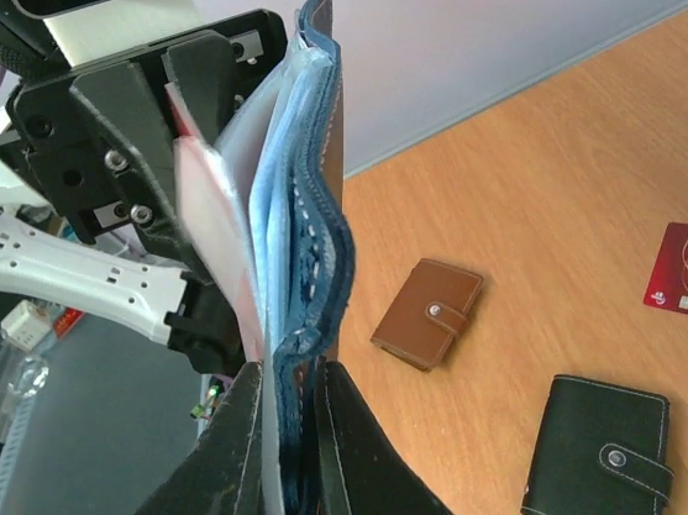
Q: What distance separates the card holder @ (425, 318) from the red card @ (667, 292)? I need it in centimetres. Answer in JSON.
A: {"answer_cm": 19.5}
